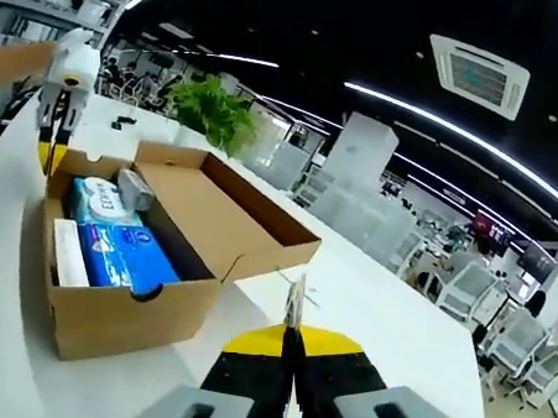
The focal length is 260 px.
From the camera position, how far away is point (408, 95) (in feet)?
9.827

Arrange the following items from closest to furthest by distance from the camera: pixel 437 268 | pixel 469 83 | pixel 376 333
pixel 376 333 → pixel 469 83 → pixel 437 268

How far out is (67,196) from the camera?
0.310 metres

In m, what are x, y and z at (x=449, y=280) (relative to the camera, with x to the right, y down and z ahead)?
(1.627, 0.680, 2.031)

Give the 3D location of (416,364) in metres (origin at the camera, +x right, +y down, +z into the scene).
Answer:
(0.267, 0.304, 0.389)

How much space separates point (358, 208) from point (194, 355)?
3.411 ft

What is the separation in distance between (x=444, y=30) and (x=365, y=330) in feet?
7.996

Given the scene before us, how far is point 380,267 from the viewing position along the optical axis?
3.247 ft

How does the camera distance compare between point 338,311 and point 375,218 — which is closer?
point 338,311

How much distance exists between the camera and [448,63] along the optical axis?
1.776m

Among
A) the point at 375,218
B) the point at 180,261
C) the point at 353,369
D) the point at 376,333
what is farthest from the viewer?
the point at 375,218

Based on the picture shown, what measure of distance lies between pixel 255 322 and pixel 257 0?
128.85 inches

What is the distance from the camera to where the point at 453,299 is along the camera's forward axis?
1.873 metres

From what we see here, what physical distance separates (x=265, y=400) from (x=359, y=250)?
1.130 metres

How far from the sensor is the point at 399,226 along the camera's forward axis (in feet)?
3.445

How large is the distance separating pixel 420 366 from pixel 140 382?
1.560 feet

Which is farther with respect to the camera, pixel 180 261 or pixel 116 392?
pixel 180 261

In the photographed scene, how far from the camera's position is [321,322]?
455 mm

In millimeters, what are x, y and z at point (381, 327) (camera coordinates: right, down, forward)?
(228, 264, 506)

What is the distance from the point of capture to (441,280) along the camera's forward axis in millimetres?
2125

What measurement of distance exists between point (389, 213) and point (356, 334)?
2.512 ft

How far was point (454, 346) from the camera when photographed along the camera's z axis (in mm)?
493

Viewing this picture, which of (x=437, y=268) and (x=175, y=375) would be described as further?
(x=437, y=268)
